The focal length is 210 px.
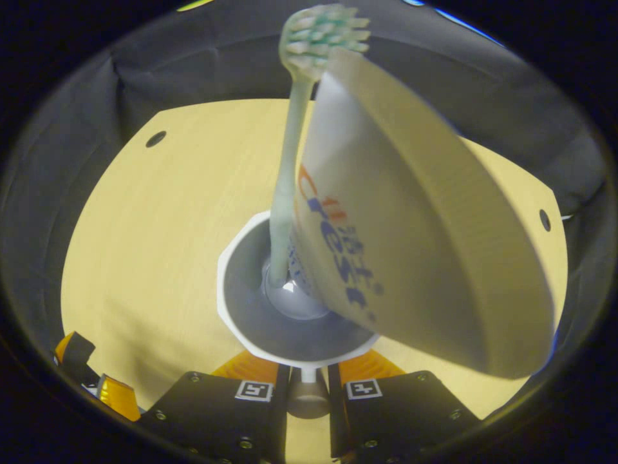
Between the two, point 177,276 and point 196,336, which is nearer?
point 196,336

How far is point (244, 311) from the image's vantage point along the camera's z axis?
91 mm

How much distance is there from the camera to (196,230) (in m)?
0.232

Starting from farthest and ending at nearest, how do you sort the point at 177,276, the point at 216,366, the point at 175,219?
the point at 175,219
the point at 177,276
the point at 216,366

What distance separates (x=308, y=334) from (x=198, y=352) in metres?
0.171

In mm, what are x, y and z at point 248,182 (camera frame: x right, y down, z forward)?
(-79, -75, 257)

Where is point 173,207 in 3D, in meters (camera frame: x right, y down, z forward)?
(-0.192, -0.041, 0.246)

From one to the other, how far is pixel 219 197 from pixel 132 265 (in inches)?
6.92

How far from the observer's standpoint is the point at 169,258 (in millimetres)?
217

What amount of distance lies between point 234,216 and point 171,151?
228mm

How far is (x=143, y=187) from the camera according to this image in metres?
0.262

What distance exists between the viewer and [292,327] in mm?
118

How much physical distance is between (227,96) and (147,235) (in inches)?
17.94

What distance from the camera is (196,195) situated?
252mm

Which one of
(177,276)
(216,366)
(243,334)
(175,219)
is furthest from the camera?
(175,219)

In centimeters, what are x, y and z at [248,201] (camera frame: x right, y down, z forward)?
(-7.5, -4.3, 24.6)

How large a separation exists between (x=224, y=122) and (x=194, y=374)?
416mm

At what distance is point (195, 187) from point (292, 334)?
10.08 inches

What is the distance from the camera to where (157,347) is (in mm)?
170

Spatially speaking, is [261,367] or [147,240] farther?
[147,240]

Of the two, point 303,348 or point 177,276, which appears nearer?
point 303,348

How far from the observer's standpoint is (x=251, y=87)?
38.0cm

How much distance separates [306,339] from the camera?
99 millimetres
